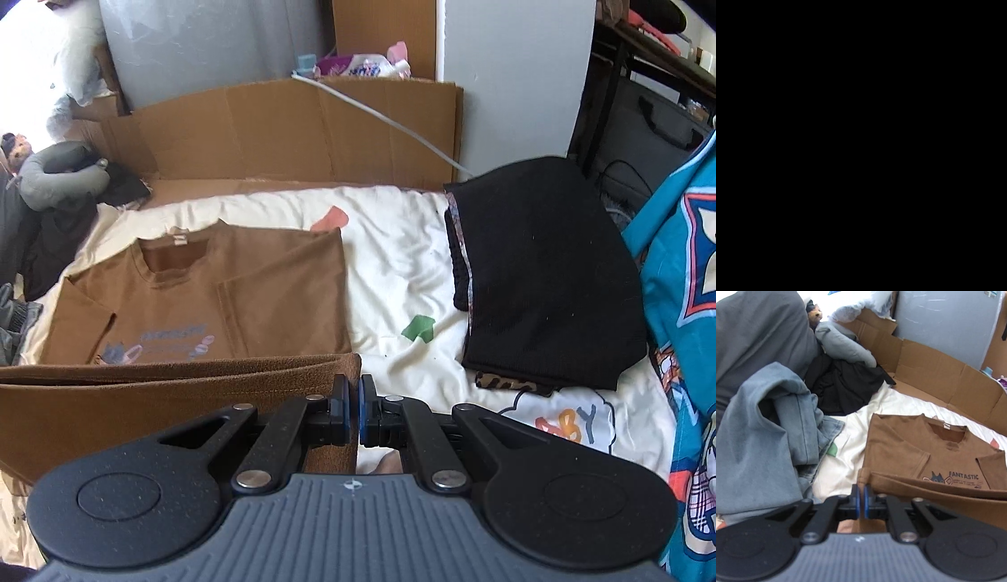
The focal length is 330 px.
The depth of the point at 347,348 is 36.6 cm.
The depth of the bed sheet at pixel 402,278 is 43.2 cm.
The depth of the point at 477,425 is 7.8 cm.
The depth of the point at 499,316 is 33.1 cm.
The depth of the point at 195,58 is 46.1 cm.
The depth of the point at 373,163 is 55.9 cm.
